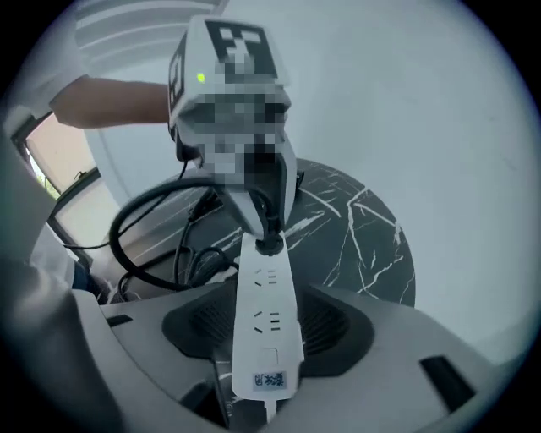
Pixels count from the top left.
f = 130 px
**Please report the distance between the lens and the small round black plug. (in m) Digits only.**
0.141

**What's the distance from my viewpoint to the point at (362, 180), in m? Digits only.**
0.405

**Where in the image do you see the can, and how far from the camera (in m)?**
not visible

**Give the 3D distance separating the point at (356, 268) and the point at (299, 231). (in m) Digits only.**
0.104

